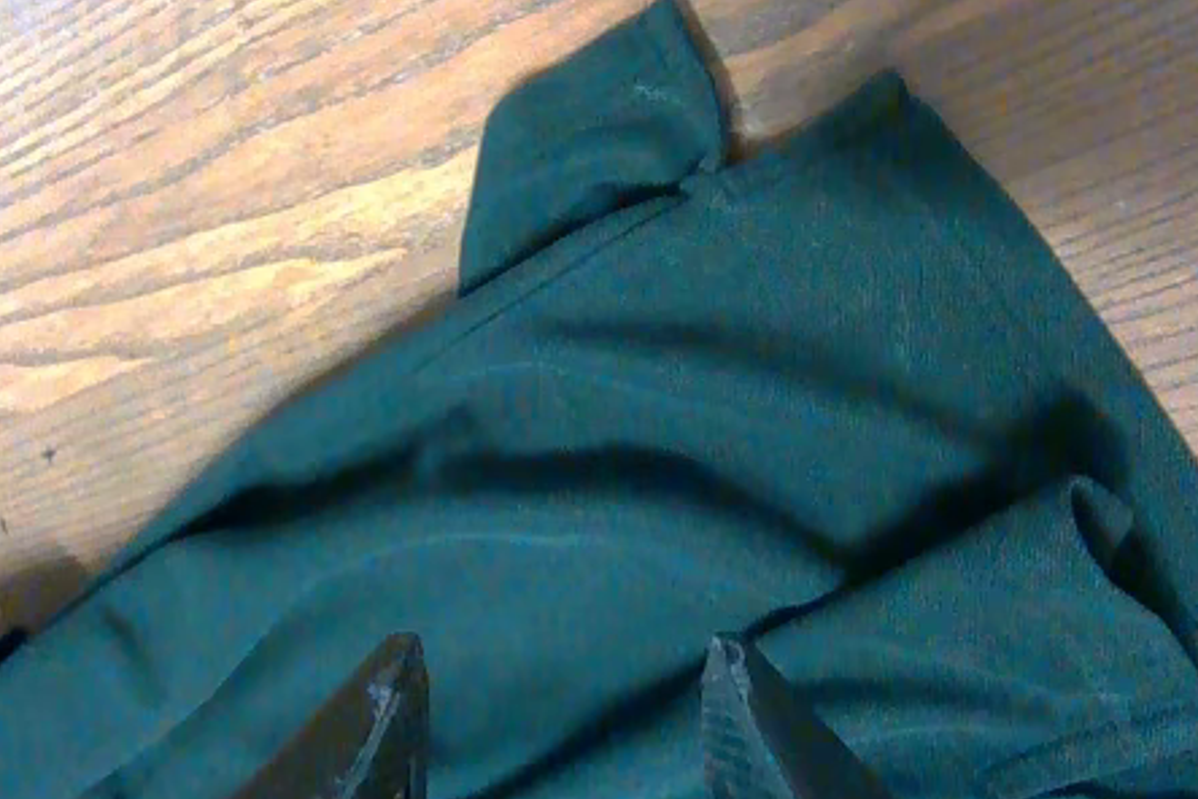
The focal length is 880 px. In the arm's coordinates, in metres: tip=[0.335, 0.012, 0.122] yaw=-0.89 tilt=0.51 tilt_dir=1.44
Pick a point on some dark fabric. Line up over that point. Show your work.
Dark fabric: pixel (770, 414)
Spot straight below the gripper: (757, 492)
Error right in the picture ≈ 0.002 m
Error up in the picture ≈ 0.020 m
Picture right, in the arm's axes = (cos(yaw), sin(yaw)) = (cos(-0.89), sin(-0.89)) = (0.629, -0.777)
Picture up, in the arm's axes = (-sin(yaw), cos(yaw)) = (0.777, 0.629)
Move = error right × picture right + error up × picture up = 0.002 × (0.629, -0.777) + 0.020 × (0.777, 0.629) = (0.017, 0.011) m
Target = tip + move = (0.335, 0.012) + (0.017, 0.011) = (0.352, 0.023) m
Distance to move = √(0.017² + 0.011²) = 0.02025 m
Lined up before the move (within 0.02 m)? 0.02025 ≥ 0.02, so no
